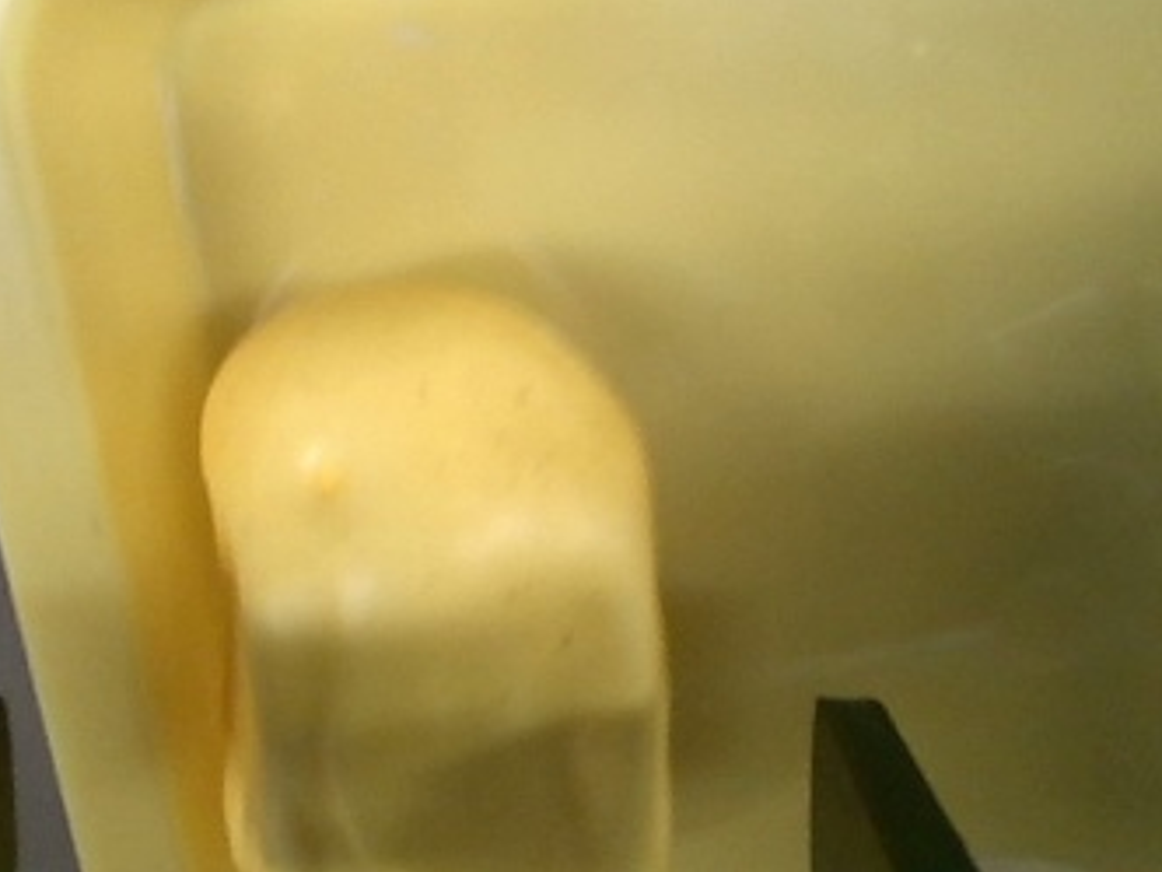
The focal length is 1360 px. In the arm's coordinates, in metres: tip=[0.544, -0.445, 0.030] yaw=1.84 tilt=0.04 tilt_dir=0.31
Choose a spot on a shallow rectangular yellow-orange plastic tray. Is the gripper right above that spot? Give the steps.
Shallow rectangular yellow-orange plastic tray: pixel (1023, 75)
Going straight down, the gripper lands at: (418, 767)
Gap right in the picture ≈ 0.085 m
Gap up in the picture ≈ 0.083 m
Picture right, in the arm's axes = (cos(yaw), sin(yaw)) = (cos(1.84), sin(1.84)) = (-0.266, 0.964)
Picture up, in the arm's axes = (-sin(yaw), cos(yaw)) = (-0.964, -0.266)
Move = gap right × picture right + gap up × picture up = 0.085 × (-0.266, 0.964) + 0.083 × (-0.964, -0.266) = (-0.103, 0.060) m
Goal = tip + move = (0.544, -0.445) + (-0.103, 0.060) = (0.441, -0.385) m
Length of the move = √((-0.103)² + 0.060²) = 0.119 m
Lined up (within 0.02 m)? 0.119 ≥ 0.02, so no
